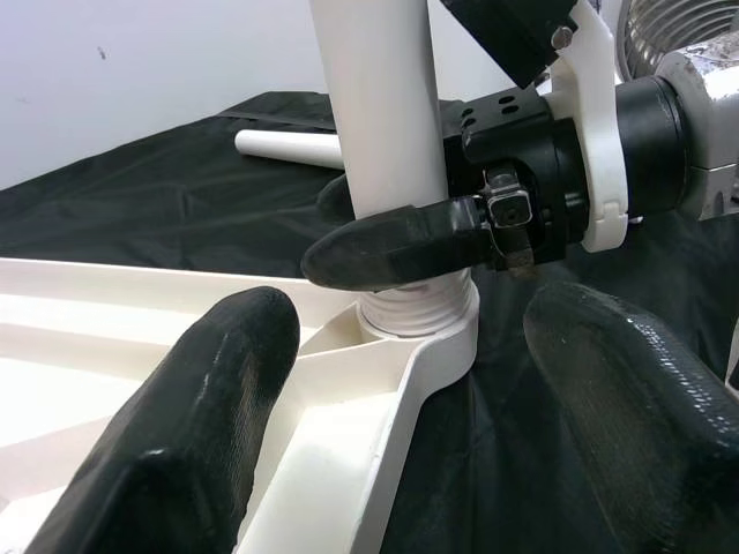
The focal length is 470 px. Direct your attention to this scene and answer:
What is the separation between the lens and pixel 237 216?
1.199 feet

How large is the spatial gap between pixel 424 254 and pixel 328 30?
0.08 metres

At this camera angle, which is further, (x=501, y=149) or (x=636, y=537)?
(x=501, y=149)

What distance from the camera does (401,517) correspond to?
0.543 feet

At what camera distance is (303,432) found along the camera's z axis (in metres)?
0.19

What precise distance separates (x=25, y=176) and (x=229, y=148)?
0.24 metres

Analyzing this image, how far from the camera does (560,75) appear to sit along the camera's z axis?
5.45 inches

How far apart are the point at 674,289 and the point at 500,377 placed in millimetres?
106

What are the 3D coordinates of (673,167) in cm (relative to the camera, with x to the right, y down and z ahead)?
(9.5, -3.3, 14.7)

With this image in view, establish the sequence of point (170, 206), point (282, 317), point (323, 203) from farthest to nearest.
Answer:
point (170, 206), point (323, 203), point (282, 317)

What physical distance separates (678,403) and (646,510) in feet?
0.06

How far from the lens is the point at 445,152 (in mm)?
171

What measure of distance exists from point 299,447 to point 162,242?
0.23 metres

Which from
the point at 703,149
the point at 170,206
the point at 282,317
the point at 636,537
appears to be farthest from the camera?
the point at 170,206

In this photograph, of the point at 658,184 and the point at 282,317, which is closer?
the point at 282,317

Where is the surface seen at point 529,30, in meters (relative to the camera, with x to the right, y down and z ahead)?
(0.042, -0.064, 0.124)

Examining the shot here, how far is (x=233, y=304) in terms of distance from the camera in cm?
8.6

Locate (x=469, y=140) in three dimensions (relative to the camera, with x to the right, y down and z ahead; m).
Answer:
(0.032, -0.043, 0.152)

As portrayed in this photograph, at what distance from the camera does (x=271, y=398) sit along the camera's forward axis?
0.289 ft

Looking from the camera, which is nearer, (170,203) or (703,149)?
(703,149)

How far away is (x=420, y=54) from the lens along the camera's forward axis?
0.491 feet

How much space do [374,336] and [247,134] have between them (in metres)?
0.31

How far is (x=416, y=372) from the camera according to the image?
0.613ft
